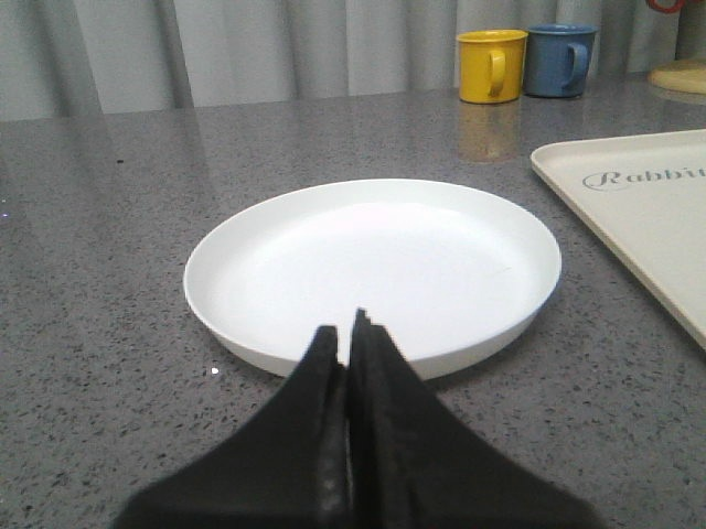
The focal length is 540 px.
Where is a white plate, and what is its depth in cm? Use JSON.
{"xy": [449, 265], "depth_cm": 29.2}
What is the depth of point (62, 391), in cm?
22.4
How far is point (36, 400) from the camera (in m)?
0.220
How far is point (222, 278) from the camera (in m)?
0.283
